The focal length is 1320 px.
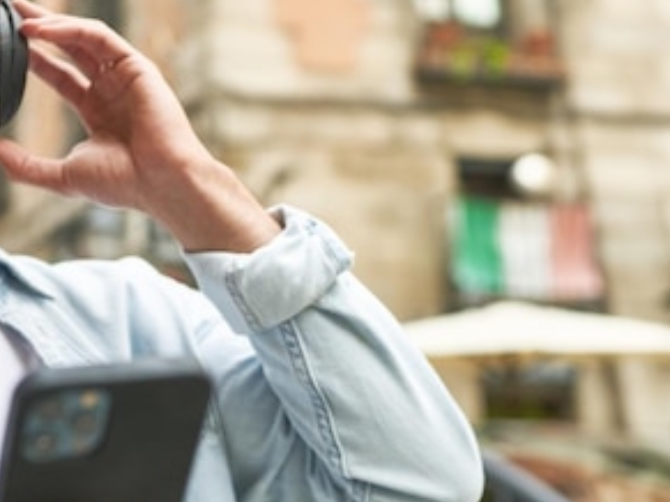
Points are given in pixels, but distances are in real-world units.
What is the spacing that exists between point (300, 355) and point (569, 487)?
11.1 ft

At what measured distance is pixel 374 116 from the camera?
1138 centimetres

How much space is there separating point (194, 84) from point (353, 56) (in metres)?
1.44

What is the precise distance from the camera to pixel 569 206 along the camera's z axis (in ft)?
38.3

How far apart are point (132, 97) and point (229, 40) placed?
9.67 metres

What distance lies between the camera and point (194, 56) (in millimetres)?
11034

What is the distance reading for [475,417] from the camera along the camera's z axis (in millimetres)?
10973

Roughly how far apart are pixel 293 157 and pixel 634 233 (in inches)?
125

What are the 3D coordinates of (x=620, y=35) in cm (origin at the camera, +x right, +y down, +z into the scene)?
(263, -199, 1235)

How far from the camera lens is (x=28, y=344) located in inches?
55.3

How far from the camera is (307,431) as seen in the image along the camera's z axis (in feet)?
4.44

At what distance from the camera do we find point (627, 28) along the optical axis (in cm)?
1239

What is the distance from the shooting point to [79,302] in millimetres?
1482

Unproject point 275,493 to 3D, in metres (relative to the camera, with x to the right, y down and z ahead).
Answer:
(-0.07, 0.27, 1.45)

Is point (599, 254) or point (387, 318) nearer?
point (387, 318)

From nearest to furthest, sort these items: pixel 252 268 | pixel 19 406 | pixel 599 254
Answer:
pixel 19 406
pixel 252 268
pixel 599 254

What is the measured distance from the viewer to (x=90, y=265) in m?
1.56

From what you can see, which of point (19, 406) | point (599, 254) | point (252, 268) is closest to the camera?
point (19, 406)

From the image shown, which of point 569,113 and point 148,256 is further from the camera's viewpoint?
point 569,113

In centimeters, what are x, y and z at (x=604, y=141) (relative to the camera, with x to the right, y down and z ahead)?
(241, -98, 1202)

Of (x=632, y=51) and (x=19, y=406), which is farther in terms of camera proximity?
(x=632, y=51)

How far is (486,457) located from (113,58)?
11.2 feet

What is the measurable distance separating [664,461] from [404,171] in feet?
21.4
